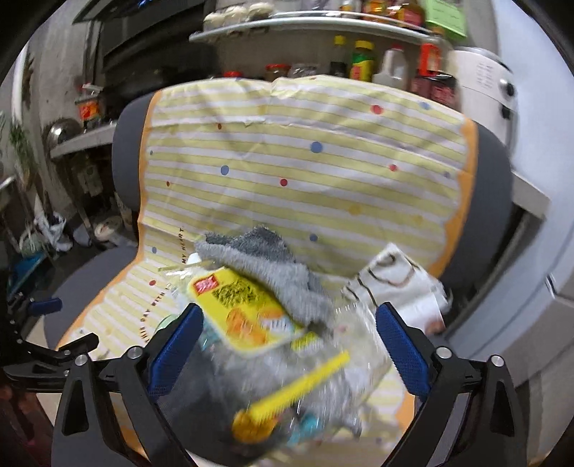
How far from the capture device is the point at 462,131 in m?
0.21

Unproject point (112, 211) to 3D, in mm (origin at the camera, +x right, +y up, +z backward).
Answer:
(-1280, 242, -1203)

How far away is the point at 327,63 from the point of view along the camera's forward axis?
1.707 ft

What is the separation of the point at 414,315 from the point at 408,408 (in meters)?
0.15

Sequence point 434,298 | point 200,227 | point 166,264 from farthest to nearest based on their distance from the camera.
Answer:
1. point 166,264
2. point 200,227
3. point 434,298

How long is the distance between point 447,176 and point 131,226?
1390 millimetres

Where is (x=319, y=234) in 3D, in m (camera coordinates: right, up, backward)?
(0.042, 0.015, -0.303)

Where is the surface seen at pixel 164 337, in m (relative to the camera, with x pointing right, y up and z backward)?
(-0.053, -0.040, -0.078)

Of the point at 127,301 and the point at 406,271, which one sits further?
the point at 127,301

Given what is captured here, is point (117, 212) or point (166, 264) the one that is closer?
point (166, 264)

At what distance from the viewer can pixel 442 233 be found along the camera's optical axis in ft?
0.86

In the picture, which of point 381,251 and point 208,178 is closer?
point 381,251

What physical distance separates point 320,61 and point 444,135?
54.4 centimetres

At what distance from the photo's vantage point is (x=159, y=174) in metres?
0.36

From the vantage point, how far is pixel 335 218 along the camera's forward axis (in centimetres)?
28.8

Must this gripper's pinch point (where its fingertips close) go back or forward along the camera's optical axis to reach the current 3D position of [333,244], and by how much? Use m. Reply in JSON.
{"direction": "forward", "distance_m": 0.176}

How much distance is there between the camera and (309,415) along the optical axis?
0.613 feet

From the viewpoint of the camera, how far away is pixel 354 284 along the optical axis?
1.093 ft

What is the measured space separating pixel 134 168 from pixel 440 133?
56.9cm

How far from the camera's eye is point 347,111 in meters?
0.24

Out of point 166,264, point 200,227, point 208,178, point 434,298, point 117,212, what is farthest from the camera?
point 117,212

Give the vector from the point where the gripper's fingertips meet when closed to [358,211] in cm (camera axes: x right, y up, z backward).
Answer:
(8.9, 8.1, -14.9)

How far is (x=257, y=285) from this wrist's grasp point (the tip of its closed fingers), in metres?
0.16

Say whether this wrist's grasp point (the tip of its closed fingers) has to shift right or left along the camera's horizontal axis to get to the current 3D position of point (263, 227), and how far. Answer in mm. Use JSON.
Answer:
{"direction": "left", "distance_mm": 39}

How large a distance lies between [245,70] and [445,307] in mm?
913

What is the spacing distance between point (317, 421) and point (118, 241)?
1.35 meters

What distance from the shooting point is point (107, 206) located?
3.888 ft
